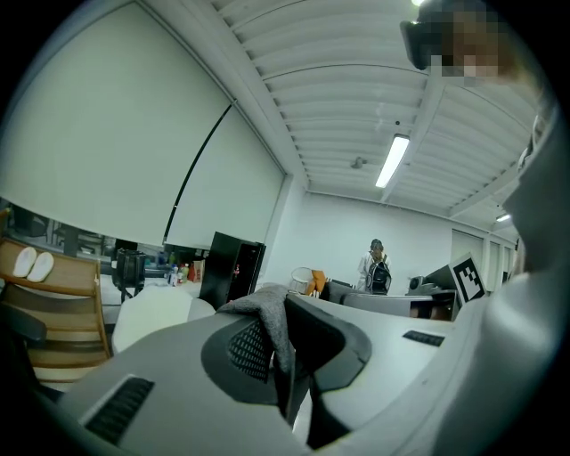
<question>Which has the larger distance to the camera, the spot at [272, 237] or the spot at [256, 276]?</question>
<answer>the spot at [272, 237]</answer>
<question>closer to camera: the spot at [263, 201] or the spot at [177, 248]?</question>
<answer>the spot at [177, 248]</answer>
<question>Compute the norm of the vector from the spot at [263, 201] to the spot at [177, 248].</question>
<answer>roughly 150 centimetres</answer>
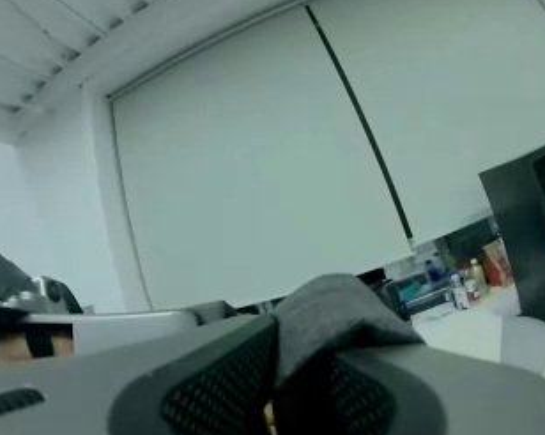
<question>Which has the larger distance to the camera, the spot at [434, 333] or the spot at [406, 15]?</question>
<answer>the spot at [406, 15]</answer>
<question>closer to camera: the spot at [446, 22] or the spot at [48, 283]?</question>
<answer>the spot at [48, 283]</answer>
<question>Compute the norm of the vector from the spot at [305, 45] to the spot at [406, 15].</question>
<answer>roughly 71 centimetres</answer>
